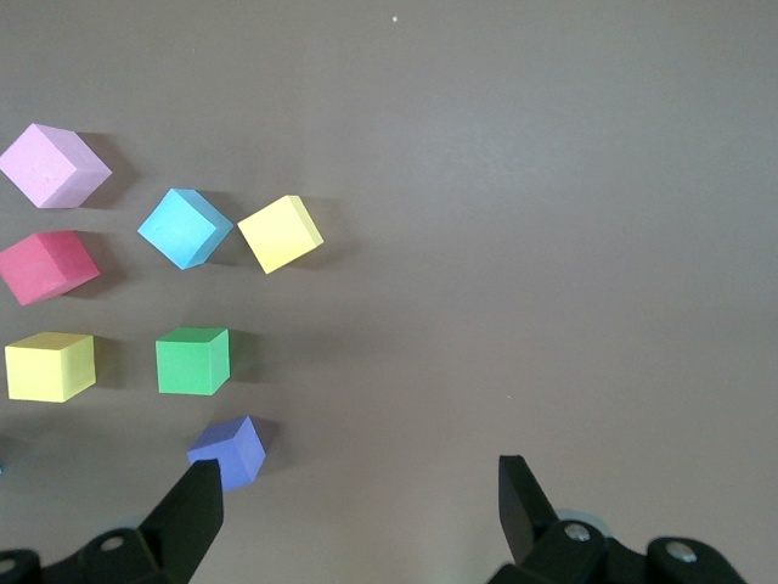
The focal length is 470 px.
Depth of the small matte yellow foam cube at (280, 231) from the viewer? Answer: ~483 millimetres.
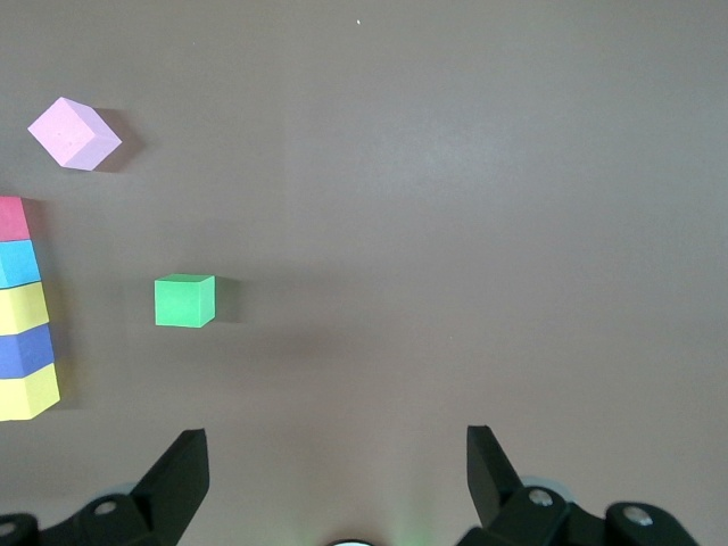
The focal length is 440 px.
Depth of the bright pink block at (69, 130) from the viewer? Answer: ~537 millimetres.
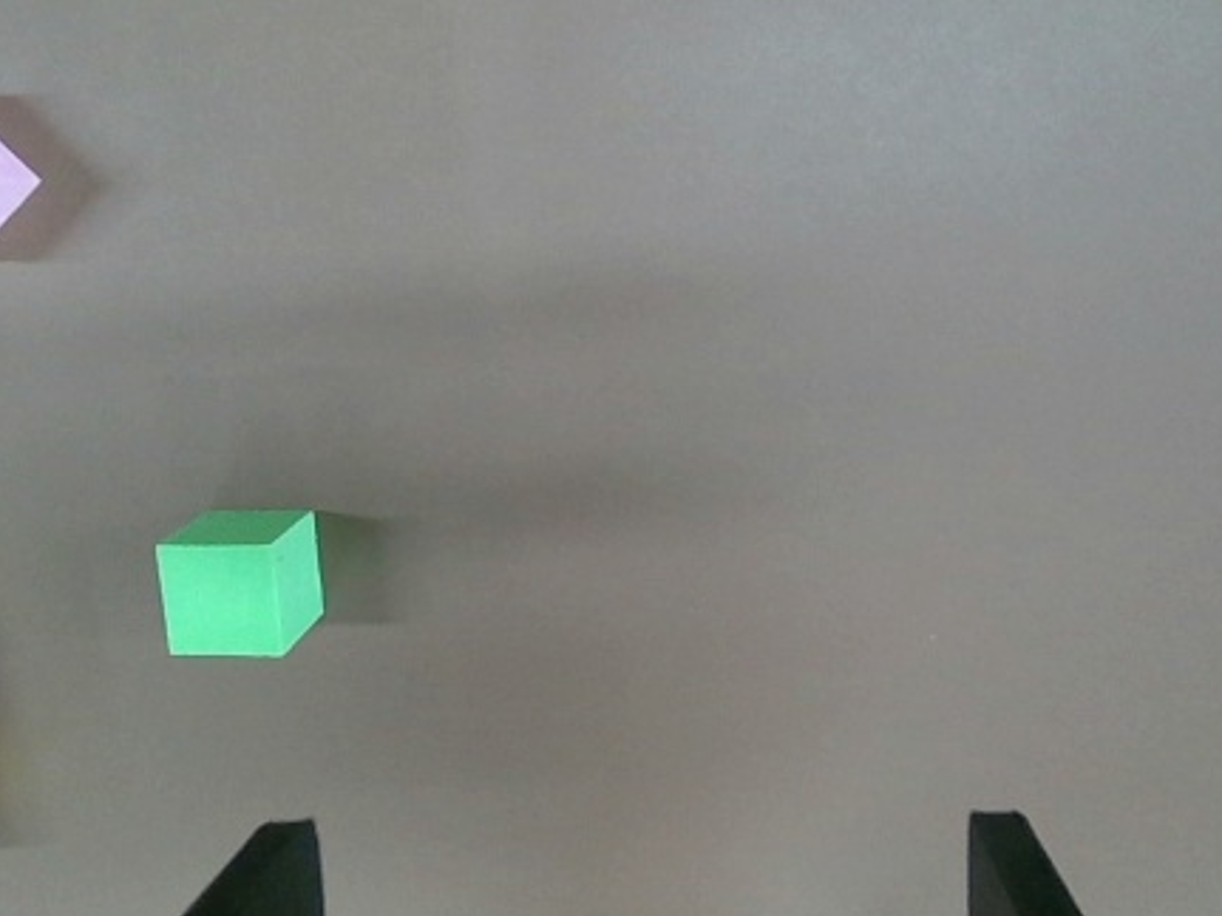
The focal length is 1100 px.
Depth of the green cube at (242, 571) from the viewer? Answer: ~554 millimetres.
